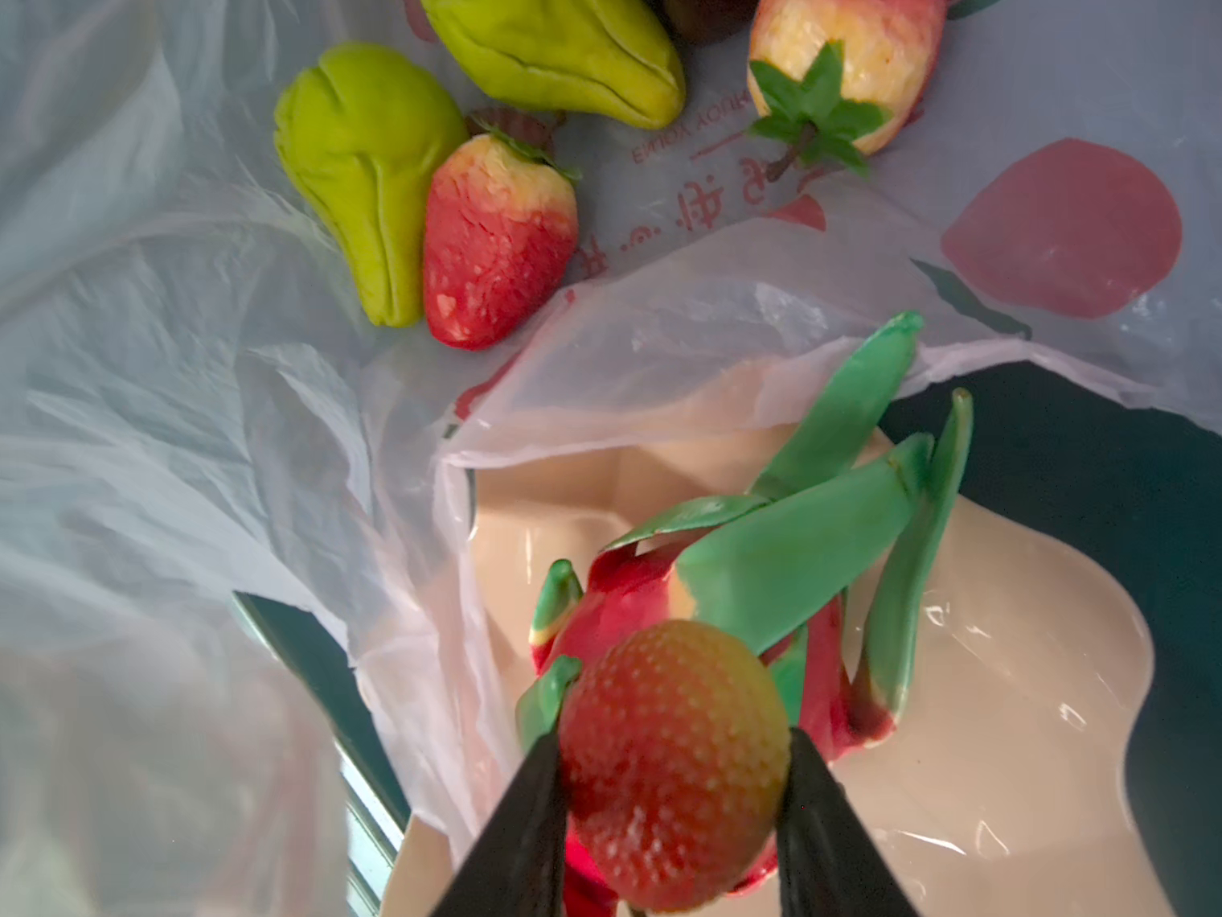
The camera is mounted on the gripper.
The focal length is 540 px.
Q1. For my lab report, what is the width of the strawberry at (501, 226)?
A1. About 5.6 centimeters.

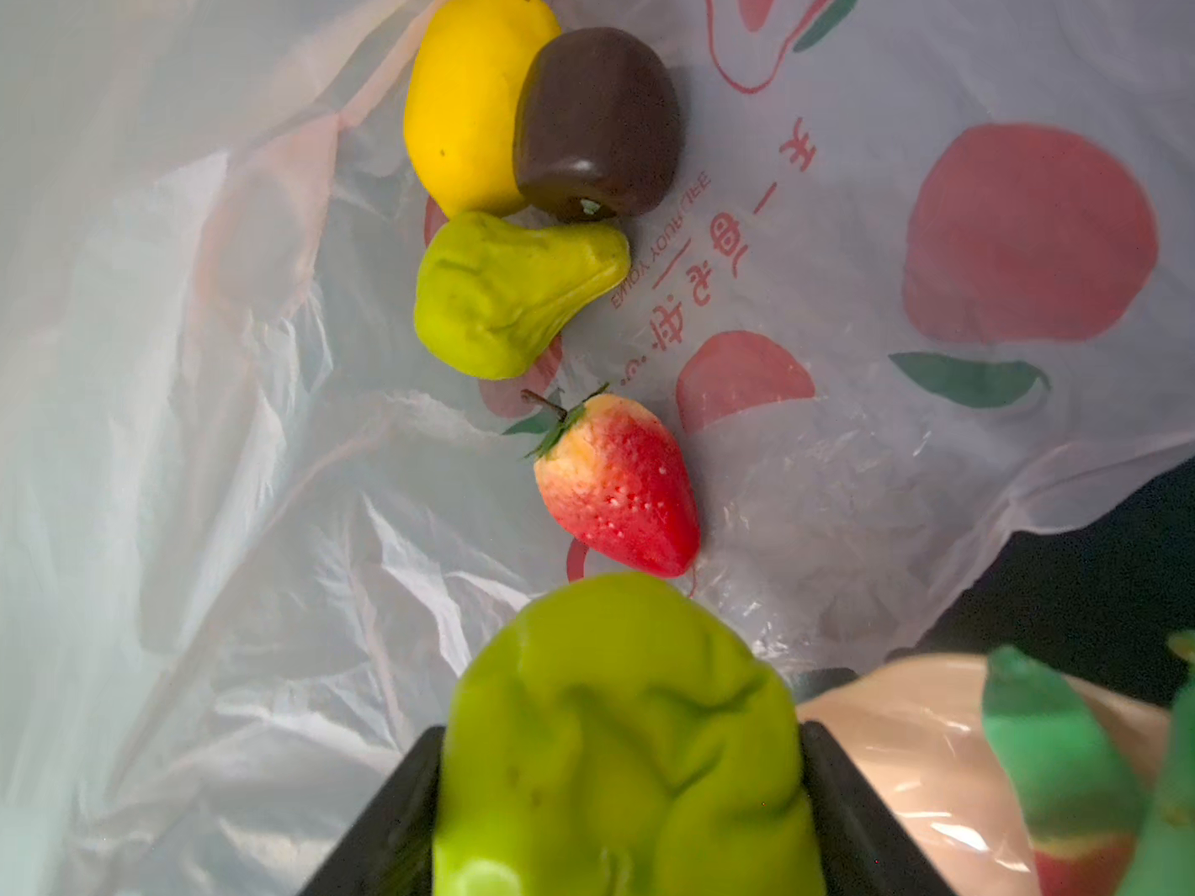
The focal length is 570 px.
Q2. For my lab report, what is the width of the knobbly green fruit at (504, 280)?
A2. About 6.8 centimeters.

